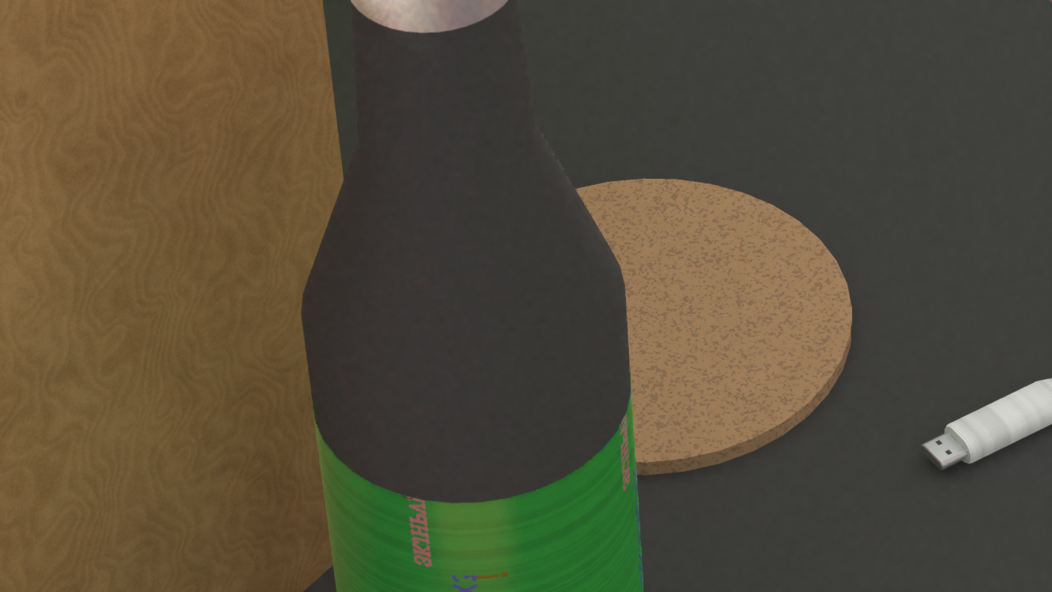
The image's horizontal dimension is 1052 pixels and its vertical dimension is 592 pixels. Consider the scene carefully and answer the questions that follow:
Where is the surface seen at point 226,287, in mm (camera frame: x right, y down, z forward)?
(-60, -2, 861)

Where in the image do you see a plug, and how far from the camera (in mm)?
(993, 426), 947 mm

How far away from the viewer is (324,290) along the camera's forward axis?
30.74 inches

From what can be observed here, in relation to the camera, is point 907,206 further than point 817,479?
Yes

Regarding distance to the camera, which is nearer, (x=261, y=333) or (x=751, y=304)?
(x=261, y=333)

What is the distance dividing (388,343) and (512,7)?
0.226 ft

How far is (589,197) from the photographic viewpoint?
3.328 ft

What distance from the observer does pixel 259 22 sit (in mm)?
833

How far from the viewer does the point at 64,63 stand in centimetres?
79.0

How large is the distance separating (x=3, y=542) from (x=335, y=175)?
0.103m

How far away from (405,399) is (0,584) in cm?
11.3

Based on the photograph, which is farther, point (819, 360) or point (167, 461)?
point (819, 360)

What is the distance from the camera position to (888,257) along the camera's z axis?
999 mm

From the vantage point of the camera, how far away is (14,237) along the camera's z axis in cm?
80.0

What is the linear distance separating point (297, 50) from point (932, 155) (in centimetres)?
22.7

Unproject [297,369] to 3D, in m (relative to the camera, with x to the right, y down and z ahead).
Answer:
(-0.048, 0.015, 0.894)

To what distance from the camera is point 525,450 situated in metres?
0.781

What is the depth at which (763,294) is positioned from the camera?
98.7 cm
